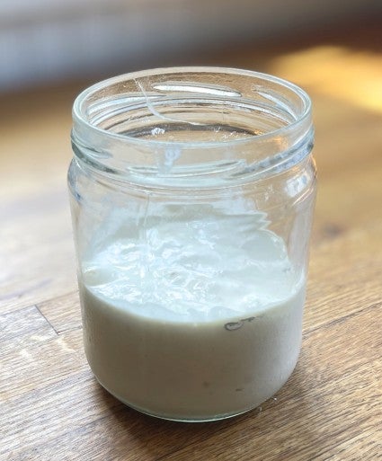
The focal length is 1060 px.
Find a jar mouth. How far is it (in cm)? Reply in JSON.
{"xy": [191, 122], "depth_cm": 42.3}
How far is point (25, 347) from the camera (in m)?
0.412
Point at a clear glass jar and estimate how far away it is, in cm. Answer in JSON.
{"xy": [192, 237], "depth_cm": 38.1}
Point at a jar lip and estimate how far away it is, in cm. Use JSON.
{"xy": [189, 144], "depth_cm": 33.4}
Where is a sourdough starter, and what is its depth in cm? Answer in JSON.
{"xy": [192, 315], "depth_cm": 35.0}
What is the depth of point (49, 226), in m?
0.516
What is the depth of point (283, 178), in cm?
36.0
